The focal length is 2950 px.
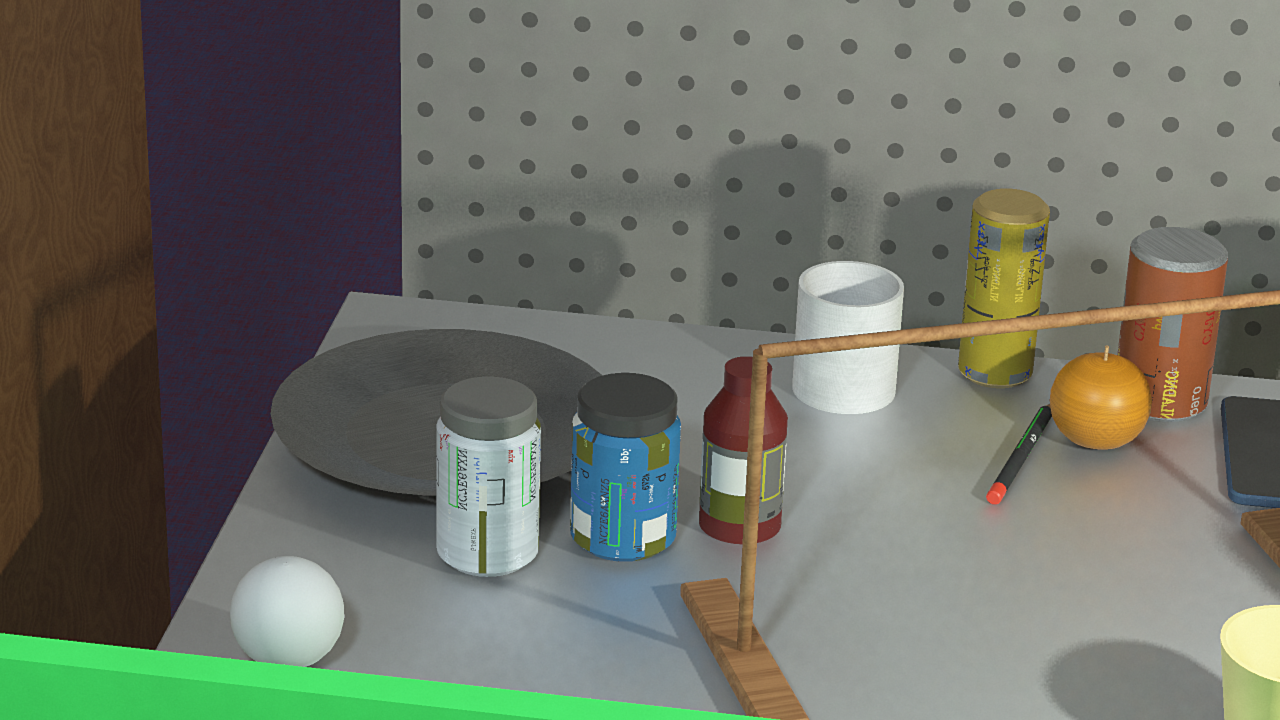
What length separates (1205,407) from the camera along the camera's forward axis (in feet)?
6.726

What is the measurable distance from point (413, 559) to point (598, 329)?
0.343m

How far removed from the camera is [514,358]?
6.767 ft

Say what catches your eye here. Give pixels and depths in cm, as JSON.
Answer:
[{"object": "jar", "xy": [488, 476], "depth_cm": 179.4}, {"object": "ball", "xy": [287, 612], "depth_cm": 169.6}]

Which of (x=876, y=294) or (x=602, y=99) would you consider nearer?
(x=876, y=294)

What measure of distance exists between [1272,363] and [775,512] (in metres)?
0.630

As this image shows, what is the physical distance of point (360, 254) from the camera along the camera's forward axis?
4121mm

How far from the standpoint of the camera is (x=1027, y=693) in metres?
1.738

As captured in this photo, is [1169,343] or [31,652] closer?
[31,652]

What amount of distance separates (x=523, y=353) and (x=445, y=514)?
0.266 meters

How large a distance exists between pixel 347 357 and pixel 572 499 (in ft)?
0.873

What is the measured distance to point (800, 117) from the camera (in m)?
2.307

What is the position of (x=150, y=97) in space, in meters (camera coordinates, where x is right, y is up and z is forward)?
(-0.763, 0.409, 4.597)

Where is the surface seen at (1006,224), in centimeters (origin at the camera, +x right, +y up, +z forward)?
(25.0, 9.3, 201.5)

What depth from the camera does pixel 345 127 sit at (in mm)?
4516

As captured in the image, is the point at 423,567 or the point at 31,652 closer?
the point at 31,652

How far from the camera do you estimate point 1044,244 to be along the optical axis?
6.682 feet

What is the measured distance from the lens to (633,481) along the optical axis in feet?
5.978
